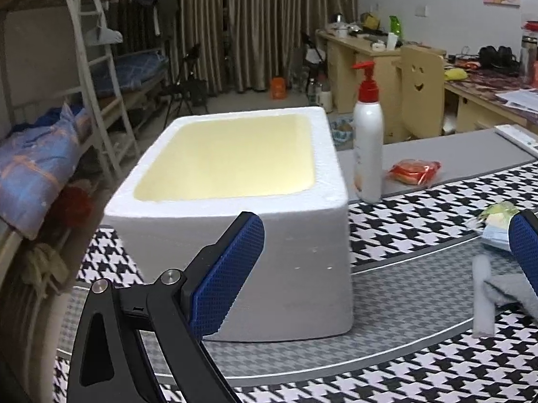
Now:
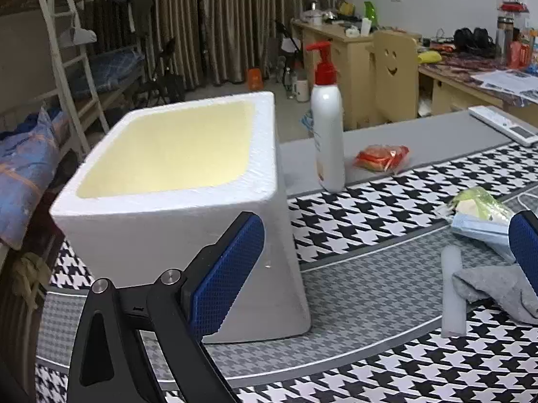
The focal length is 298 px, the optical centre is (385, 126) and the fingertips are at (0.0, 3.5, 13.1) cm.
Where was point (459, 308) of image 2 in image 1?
[489, 311]
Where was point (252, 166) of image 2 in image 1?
[320, 177]
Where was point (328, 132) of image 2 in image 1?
[370, 146]
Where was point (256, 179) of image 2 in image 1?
[327, 189]
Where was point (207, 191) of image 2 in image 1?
[277, 198]
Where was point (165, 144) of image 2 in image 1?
[219, 151]
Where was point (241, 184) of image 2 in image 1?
[312, 193]
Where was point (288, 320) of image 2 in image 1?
[332, 321]
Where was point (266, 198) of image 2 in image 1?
[339, 206]
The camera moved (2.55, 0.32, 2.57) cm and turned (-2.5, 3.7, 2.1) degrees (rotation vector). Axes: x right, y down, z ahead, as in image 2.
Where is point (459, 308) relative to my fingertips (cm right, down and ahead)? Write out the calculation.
Match in image 1: (489, 311)
Lens distortion: too large to triangulate
Estimated depth ≈ 22.9 cm
Right of the camera ≈ 6.8 cm
Down from the camera ≈ 16.6 cm
Offset = (right, down, depth) - fingertips = (6.8, 16.6, 22.9) - (0.0, 3.5, 13.1) = (6.8, 13.1, 9.8) cm
Would the fingertips close on that exact spot? no
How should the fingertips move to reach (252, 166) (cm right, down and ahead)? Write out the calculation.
Match in image 1: (320, 177)
Lens distortion: too large to triangulate
Estimated depth ≈ 16.3 cm
Right of the camera ≈ -7.9 cm
Down from the camera ≈ 2.3 cm
Offset = (right, down, depth) - fingertips = (-7.9, 2.3, 16.3) - (0.0, 3.5, 13.1) = (-7.9, -1.2, 3.2) cm
Would the fingertips close on that exact spot? no
